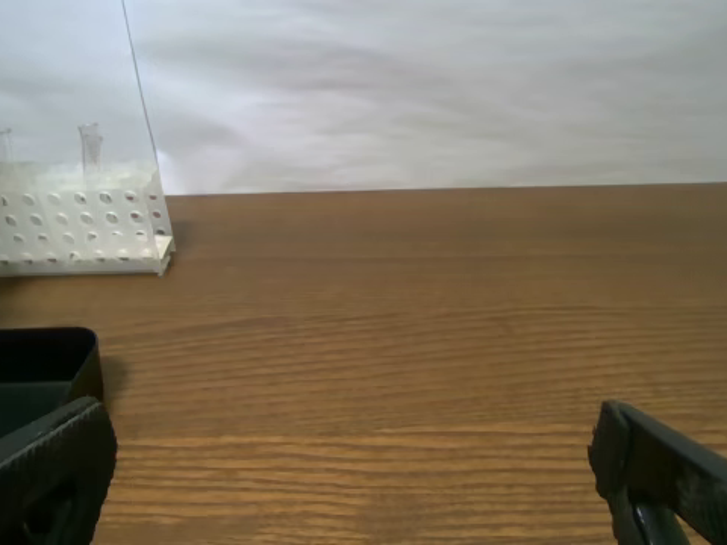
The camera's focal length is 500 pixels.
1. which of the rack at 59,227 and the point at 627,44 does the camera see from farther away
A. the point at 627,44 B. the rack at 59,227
A.
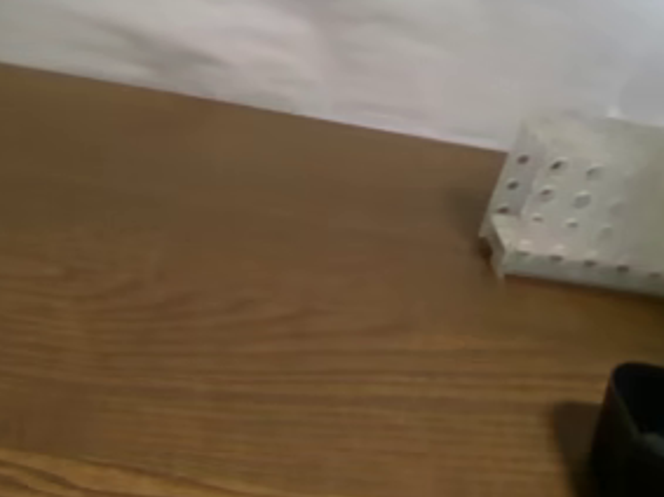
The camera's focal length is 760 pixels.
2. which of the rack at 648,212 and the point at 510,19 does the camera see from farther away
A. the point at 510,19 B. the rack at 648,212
A.
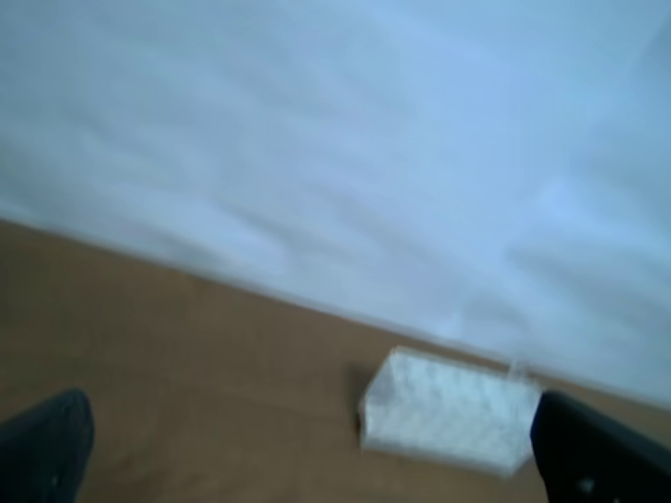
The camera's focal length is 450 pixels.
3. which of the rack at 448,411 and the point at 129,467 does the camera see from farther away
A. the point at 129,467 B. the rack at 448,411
B.
